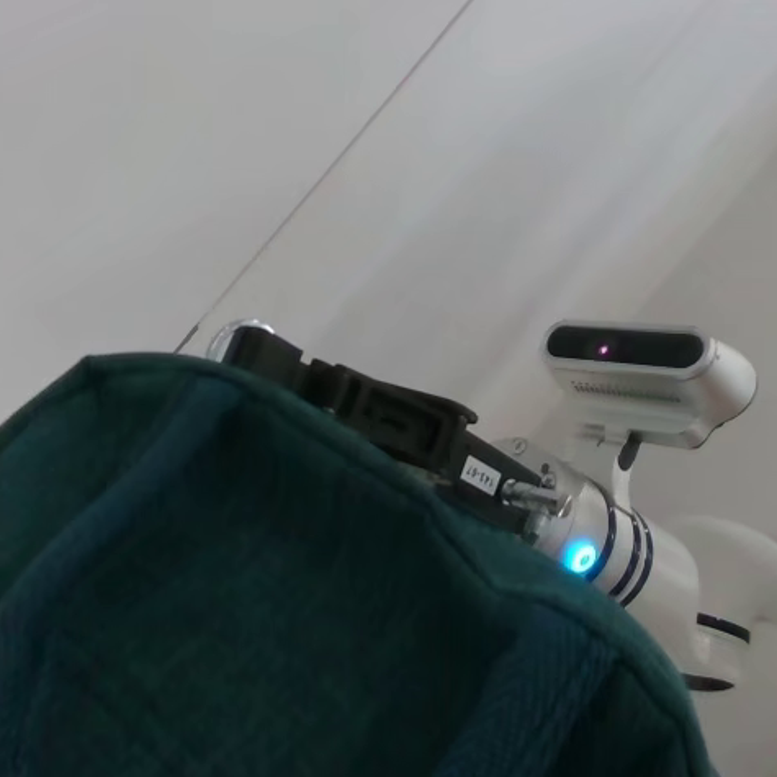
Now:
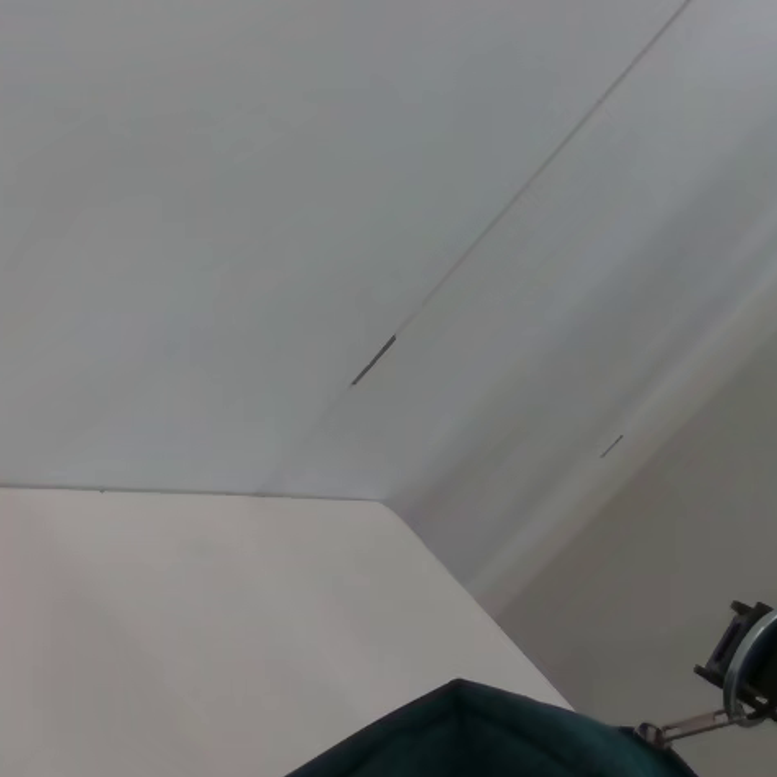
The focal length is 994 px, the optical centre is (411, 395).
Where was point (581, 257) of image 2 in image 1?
[368, 271]
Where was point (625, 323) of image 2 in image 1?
[421, 347]
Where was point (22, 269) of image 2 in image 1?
out of view
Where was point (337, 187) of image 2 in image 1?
[133, 166]
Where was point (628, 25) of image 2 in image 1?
[382, 56]
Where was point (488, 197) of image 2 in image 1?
[273, 197]
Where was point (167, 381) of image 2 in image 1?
out of view
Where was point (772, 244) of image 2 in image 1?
[550, 288]
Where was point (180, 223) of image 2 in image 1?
out of view
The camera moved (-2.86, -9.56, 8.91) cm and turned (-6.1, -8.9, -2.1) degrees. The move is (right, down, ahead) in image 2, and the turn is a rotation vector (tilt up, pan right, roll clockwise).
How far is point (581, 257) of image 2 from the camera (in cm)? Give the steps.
Match in image 1: (368, 271)
Lens distortion: small
Without the rotation = (368, 271) rotated by (6.1, 8.9, 2.1) degrees = (530, 162)
Disparity in y = 162 - 257 = -95 px
Pixels from centre = 162 - 395 = -233 px
Depth = (focal length * move down - pixels from centre * move ahead) / disparity = (994 * (-9.56) - (-233) * 8.91) / (-95) = (-9502.64 - (-2076.03)) / (-95) = -7426.61 / (-95) = 78.2 cm
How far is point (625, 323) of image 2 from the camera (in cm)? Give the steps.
Match in image 1: (421, 347)
Lens distortion: small
Without the rotation = (421, 347) rotated by (6.1, 8.9, 2.1) degrees = (582, 242)
Disparity in y = 242 - 323 = -81 px
Pixels from centre = 242 - 395 = -153 px
Depth = (focal length * move down - pixels from centre * move ahead) / disparity = (994 * (-9.56) - (-153) * 8.91) / (-81) = (-9502.64 - (-1363.23)) / (-81) = -8139.41 / (-81) = 100.5 cm
